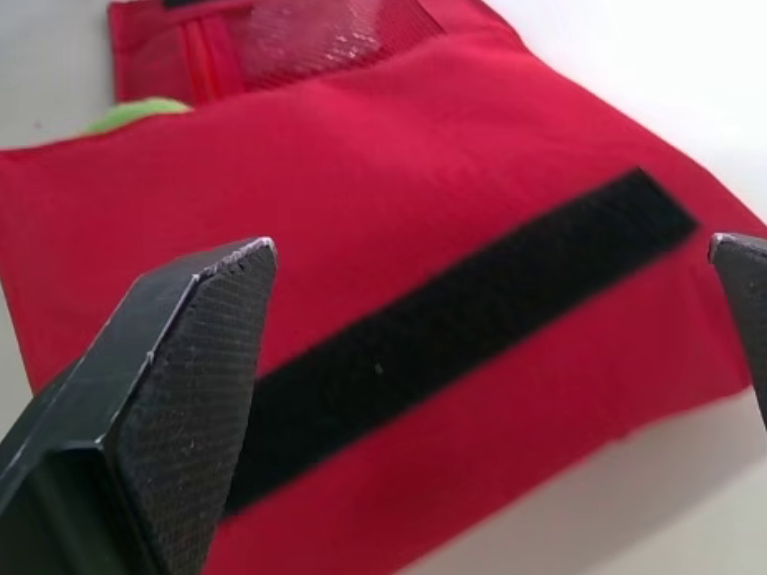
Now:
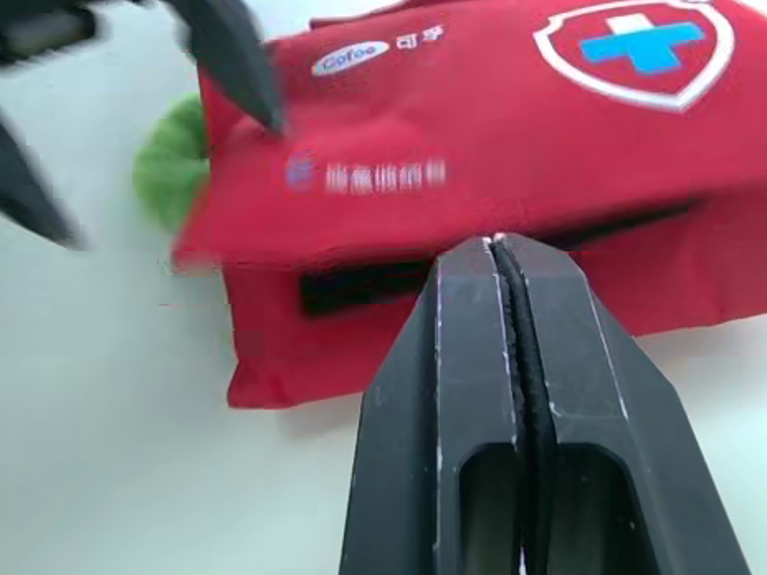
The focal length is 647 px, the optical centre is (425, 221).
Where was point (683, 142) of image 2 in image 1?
moved
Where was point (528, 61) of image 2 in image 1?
moved
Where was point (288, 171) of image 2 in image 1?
moved
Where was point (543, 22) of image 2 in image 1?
moved
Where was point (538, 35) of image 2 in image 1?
moved
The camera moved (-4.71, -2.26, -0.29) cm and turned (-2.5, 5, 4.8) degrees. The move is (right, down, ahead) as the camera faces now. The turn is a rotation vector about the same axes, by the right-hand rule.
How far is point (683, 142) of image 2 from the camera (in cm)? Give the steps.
Same point in image 1: it moved, so can't triangulate
Estimated depth: about 16.8 cm
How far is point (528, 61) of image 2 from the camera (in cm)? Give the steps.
Same point in image 1: it moved, so can't triangulate
Estimated depth: about 19.7 cm
